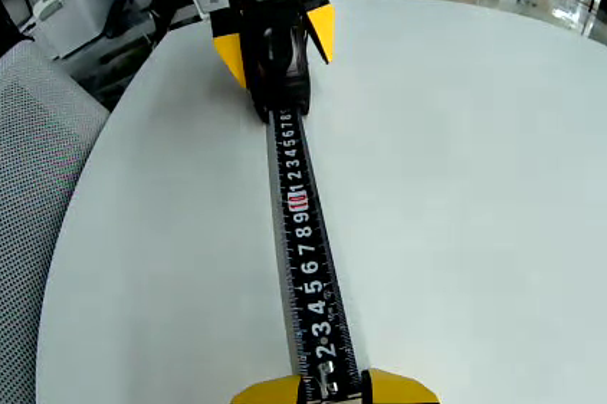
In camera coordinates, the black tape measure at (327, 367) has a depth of 11 cm.
